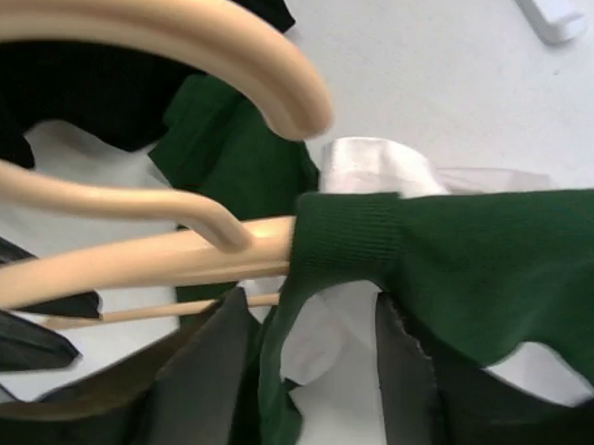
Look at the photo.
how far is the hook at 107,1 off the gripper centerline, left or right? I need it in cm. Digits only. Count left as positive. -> 2.0
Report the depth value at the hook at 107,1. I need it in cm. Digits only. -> 6.0
